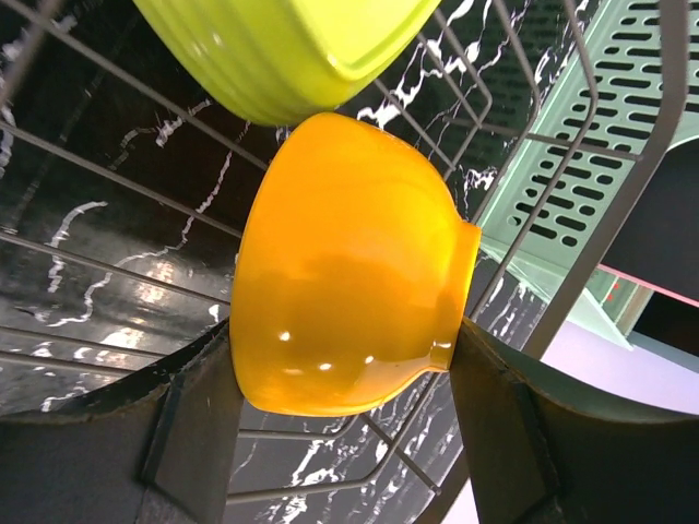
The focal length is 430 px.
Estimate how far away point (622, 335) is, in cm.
44.8
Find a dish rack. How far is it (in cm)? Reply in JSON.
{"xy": [607, 122], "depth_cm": 30.2}
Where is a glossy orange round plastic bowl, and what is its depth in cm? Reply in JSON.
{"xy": [357, 257], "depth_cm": 11.1}
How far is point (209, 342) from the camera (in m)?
0.114
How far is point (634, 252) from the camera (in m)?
0.331
